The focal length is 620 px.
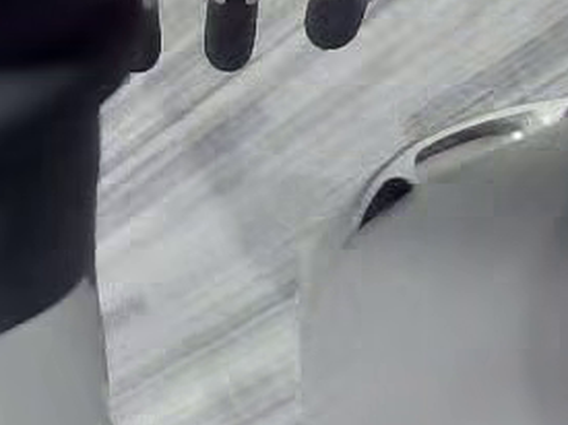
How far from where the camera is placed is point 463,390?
5.11 inches

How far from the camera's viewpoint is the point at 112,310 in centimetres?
66.9

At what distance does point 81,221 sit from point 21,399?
0.018 m

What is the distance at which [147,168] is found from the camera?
665 millimetres

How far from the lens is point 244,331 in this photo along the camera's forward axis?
24.73 inches

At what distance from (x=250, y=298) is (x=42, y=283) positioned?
1.908ft

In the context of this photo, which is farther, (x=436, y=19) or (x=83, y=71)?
(x=436, y=19)

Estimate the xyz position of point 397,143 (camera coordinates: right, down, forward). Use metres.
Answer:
(0.100, -0.064, 0.600)

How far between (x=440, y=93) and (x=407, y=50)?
50mm

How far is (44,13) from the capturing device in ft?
0.143

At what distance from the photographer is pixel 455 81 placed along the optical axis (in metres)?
0.590

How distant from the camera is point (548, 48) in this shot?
57.4cm

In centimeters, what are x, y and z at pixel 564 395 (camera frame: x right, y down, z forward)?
(4.4, 3.0, 11.3)

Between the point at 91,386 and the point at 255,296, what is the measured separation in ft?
1.852

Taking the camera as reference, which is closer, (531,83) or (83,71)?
(83,71)

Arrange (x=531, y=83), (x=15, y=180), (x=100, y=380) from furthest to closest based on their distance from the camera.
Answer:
(x=531, y=83) > (x=100, y=380) > (x=15, y=180)

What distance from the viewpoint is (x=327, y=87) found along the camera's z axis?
2.029ft

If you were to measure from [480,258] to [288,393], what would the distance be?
502mm

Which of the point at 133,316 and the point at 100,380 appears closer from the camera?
the point at 100,380

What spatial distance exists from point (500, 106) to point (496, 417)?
49.7 centimetres

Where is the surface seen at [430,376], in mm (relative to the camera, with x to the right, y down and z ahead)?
(29, 34, 138)

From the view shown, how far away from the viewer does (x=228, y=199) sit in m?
0.639

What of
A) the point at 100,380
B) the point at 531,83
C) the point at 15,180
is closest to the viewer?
the point at 15,180
